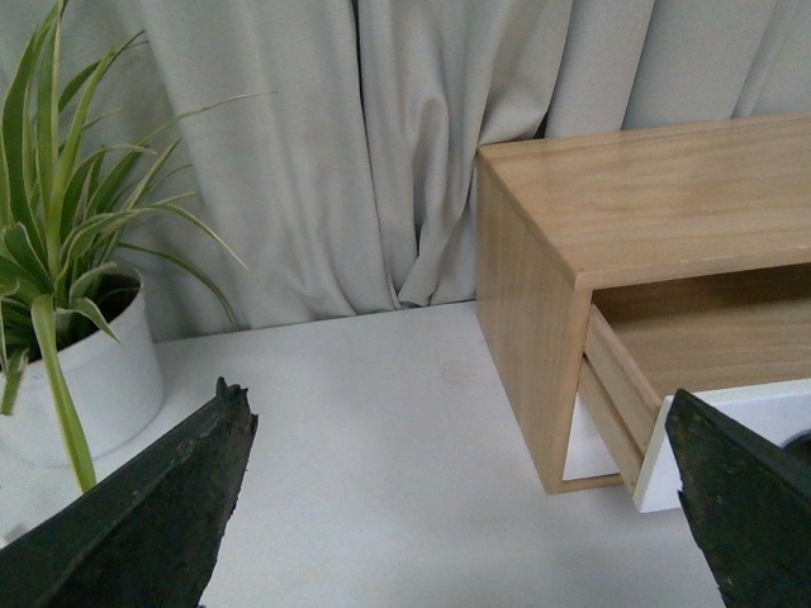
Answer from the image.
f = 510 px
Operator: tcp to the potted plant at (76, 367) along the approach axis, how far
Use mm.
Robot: 250 mm.
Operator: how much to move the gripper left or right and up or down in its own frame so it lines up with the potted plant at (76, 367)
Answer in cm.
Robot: 27.6 cm to the left, then 17.6 cm down.
